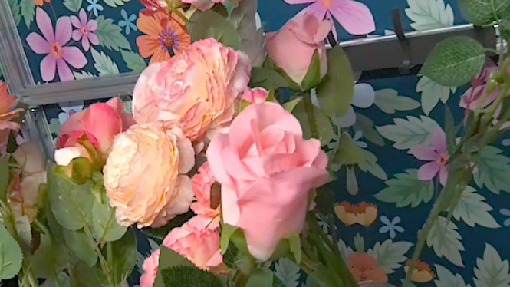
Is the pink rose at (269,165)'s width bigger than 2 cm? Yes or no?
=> Yes
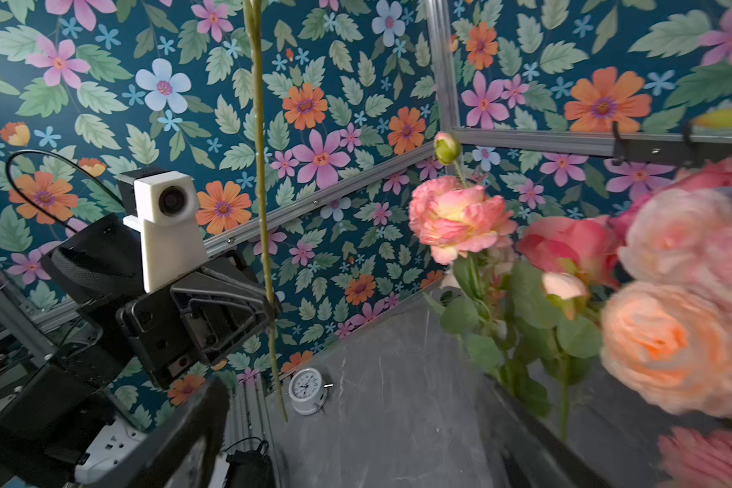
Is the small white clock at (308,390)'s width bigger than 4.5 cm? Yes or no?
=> Yes
